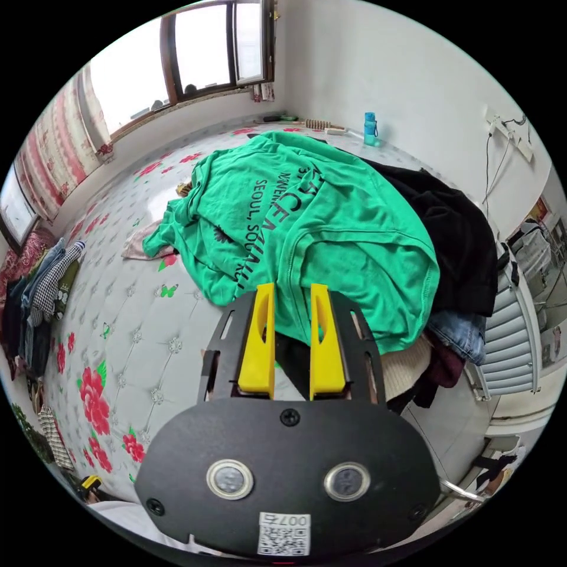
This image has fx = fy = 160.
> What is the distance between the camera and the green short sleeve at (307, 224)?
205 millimetres
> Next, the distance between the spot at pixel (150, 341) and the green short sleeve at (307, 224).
391 millimetres
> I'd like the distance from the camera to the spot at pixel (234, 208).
273 millimetres
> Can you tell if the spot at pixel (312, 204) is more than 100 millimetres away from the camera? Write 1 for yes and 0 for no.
1
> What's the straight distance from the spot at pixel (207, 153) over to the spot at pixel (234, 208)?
865 millimetres
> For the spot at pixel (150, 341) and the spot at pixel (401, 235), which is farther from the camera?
The spot at pixel (150, 341)
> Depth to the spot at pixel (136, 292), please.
339 millimetres
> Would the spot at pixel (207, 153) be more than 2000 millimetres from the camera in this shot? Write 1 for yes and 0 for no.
0
